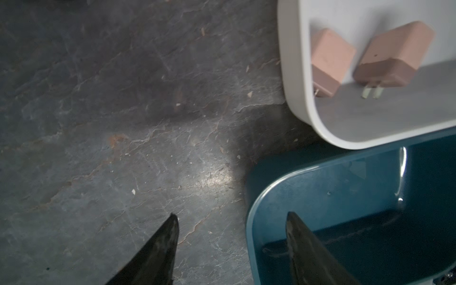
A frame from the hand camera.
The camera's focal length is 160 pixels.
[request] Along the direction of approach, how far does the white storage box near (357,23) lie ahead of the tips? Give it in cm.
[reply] Estimated 13.5 centimetres.
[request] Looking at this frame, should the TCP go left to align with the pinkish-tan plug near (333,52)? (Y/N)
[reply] N
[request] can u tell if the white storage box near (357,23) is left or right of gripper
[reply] Confirmed: right.
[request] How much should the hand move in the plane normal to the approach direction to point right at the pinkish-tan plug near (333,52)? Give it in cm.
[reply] It's 9.5 centimetres right and 8.8 centimetres up in the gripper's frame.
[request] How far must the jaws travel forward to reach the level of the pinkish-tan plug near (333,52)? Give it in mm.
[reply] About 101 millimetres.
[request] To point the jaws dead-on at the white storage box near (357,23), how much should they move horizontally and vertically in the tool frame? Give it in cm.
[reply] It's 13.2 centimetres right and 11.4 centimetres up.
